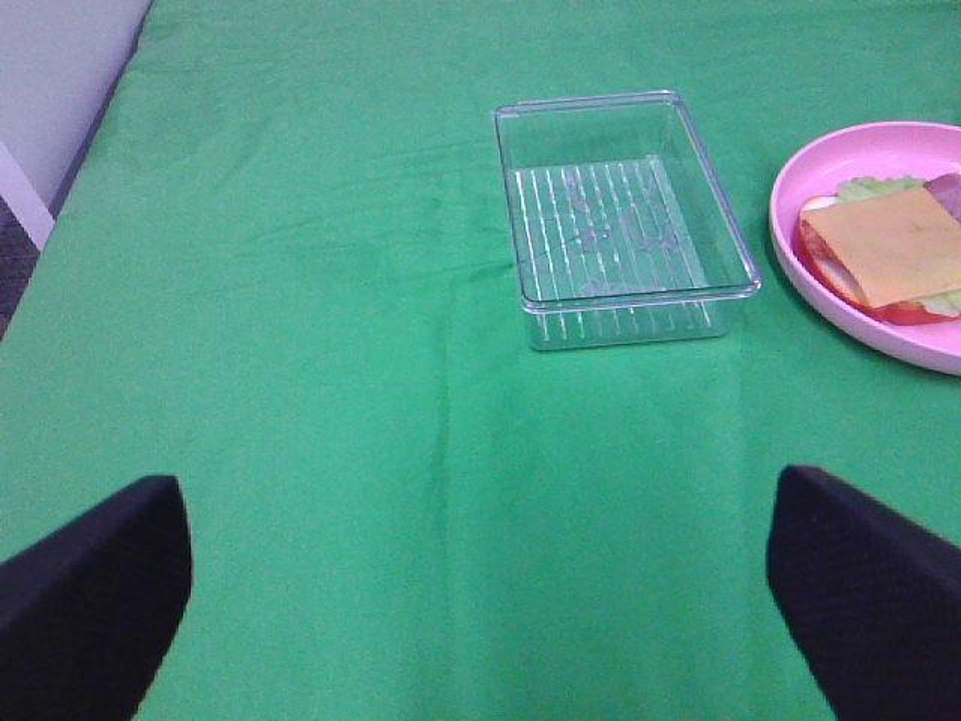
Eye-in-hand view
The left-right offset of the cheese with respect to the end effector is 25.6cm right.
